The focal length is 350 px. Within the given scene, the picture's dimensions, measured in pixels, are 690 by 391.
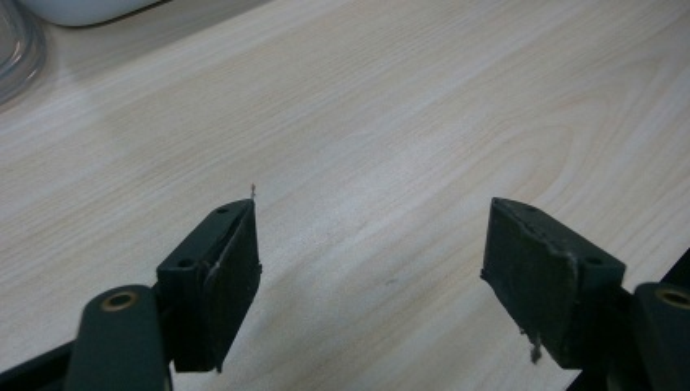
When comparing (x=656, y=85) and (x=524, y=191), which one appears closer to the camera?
(x=524, y=191)

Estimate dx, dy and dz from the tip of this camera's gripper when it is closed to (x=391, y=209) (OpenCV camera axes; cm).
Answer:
(0.9, -0.2, 2.5)

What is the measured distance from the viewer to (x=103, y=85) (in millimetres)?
162

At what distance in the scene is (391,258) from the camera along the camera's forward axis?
129 mm

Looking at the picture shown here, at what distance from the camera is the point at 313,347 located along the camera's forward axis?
0.11m

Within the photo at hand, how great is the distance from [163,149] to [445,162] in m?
0.12

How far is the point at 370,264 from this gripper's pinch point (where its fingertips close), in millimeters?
23

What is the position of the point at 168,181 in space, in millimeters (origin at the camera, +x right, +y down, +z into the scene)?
(-70, -6, 140)

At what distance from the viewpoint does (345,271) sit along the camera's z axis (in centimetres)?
12.6

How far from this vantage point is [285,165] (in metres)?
0.15

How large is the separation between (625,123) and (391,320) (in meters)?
0.15

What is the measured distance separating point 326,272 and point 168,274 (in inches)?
2.66

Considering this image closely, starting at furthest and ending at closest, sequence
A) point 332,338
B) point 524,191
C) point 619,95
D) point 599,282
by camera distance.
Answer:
point 619,95, point 524,191, point 332,338, point 599,282

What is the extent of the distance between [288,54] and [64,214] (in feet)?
0.39

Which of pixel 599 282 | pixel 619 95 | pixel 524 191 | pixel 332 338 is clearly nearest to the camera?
pixel 599 282

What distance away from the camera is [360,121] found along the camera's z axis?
0.520 feet

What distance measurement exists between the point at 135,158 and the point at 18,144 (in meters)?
0.05

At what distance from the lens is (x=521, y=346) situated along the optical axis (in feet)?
0.38

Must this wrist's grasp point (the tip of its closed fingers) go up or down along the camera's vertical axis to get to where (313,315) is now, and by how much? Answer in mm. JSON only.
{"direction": "down", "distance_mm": 33}

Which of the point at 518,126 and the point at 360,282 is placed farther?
the point at 518,126

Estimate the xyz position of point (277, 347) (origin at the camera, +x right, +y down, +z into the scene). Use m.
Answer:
(-0.022, 0.049, 0.113)

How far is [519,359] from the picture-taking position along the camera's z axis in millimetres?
115

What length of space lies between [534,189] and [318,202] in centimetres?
8.9

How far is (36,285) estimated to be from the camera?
11.9 centimetres

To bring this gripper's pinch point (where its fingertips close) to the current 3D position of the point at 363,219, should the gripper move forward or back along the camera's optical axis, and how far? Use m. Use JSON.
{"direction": "forward", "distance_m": 0.023}

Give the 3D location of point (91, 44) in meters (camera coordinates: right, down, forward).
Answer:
(-0.126, -0.075, 0.174)

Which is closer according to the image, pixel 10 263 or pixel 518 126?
pixel 10 263
